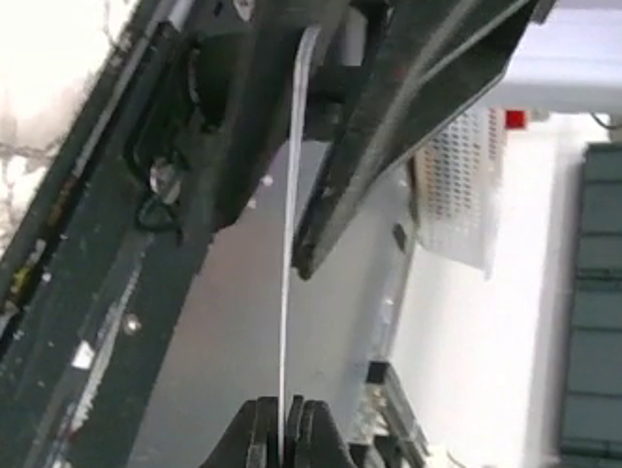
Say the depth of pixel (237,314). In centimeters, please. around 59.2 cm
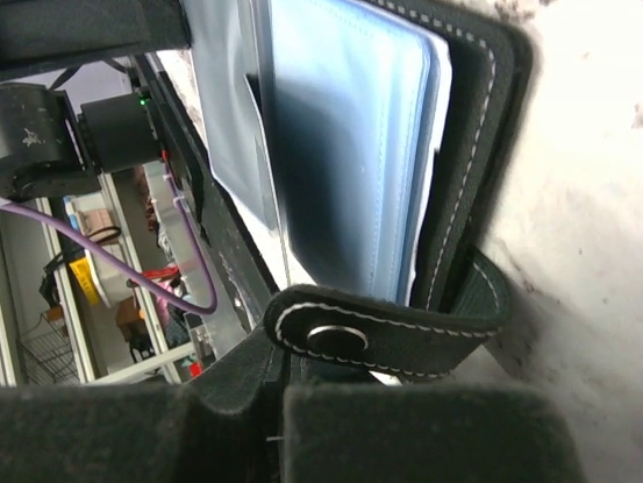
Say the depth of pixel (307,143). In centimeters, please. around 12.6 cm
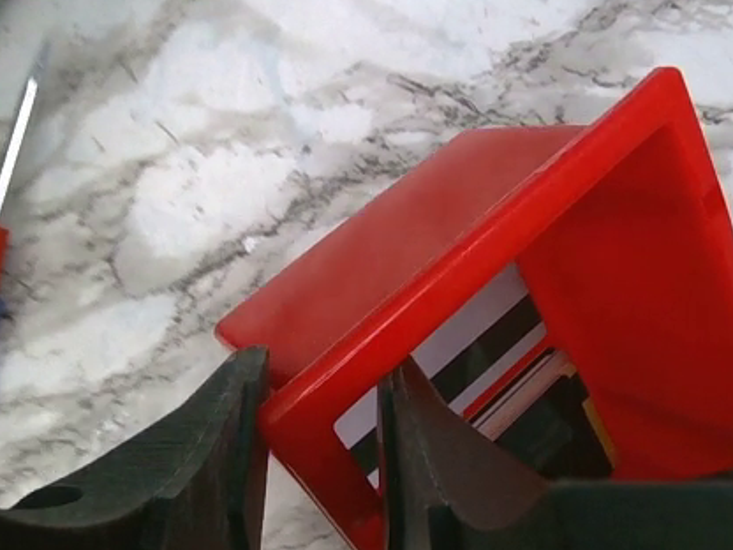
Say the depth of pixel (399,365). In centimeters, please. around 13.2 cm
